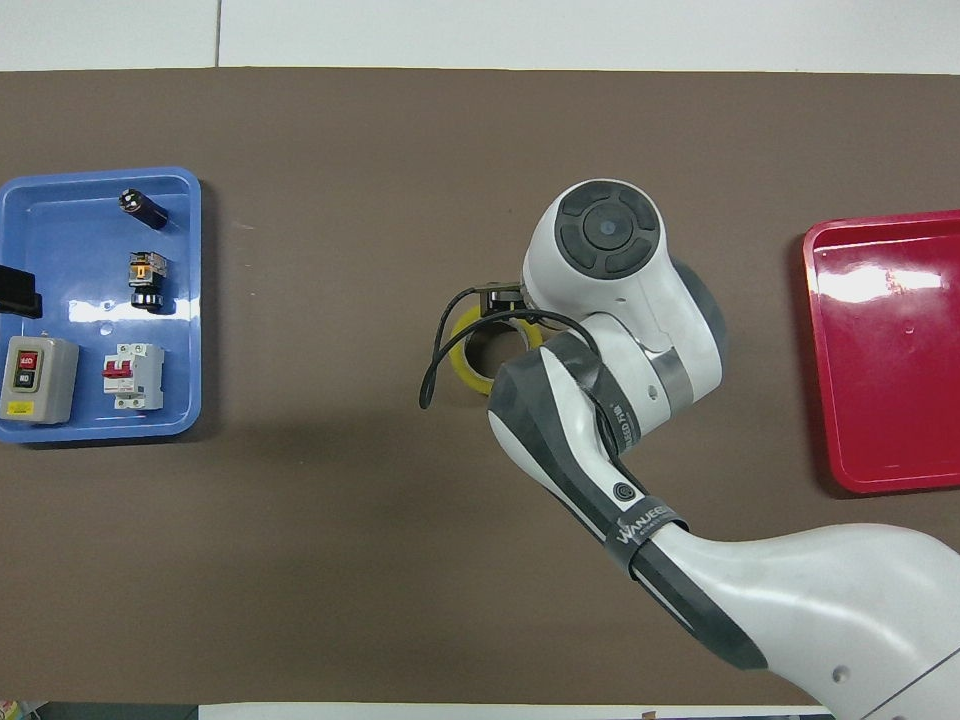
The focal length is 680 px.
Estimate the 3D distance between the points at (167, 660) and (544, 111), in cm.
81.7
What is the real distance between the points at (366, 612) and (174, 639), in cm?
22.7
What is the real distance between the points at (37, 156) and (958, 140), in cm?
118.9
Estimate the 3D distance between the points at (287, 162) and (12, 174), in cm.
35.4
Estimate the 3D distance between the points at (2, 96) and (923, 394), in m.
1.246
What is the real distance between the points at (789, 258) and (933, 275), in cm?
18.0
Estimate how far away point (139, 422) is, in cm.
83.5
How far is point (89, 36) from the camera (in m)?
0.914
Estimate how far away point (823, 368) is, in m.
0.829
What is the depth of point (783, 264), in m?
0.871
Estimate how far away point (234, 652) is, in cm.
81.5
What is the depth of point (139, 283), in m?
0.840
